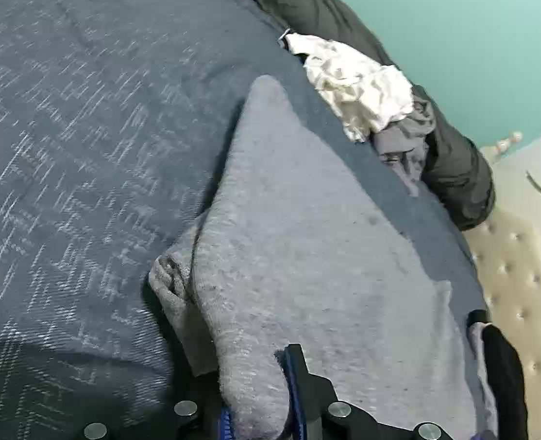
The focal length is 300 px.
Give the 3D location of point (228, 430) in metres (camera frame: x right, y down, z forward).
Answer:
(-0.012, 0.059, 0.070)

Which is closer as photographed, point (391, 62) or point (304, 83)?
point (304, 83)

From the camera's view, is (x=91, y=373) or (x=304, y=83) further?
(x=304, y=83)

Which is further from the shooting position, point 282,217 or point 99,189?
point 282,217

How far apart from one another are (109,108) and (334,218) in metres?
0.191

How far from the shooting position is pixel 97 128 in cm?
14.1

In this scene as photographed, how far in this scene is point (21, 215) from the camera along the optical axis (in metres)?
0.094

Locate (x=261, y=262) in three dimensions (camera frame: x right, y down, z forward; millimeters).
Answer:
(-5, 22, 156)

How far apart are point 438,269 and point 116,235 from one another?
654mm

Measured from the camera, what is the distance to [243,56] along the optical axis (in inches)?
14.15

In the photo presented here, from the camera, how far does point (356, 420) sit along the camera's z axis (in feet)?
0.217

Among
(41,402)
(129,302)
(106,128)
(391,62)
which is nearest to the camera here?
(41,402)

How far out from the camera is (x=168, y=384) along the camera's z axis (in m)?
0.109

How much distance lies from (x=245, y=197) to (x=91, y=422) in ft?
0.443

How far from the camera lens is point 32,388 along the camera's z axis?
69 millimetres

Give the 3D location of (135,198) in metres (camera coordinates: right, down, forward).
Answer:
(-0.068, -0.013, 0.141)

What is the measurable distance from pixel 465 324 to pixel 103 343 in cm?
75.4

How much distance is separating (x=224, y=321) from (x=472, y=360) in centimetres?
68.8

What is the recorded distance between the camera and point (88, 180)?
4.94 inches

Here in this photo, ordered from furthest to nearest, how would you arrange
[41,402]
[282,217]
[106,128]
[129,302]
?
[282,217] → [106,128] → [129,302] → [41,402]

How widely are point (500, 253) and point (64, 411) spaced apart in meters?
1.267

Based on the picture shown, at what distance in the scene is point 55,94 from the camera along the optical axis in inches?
4.99

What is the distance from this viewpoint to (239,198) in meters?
0.162
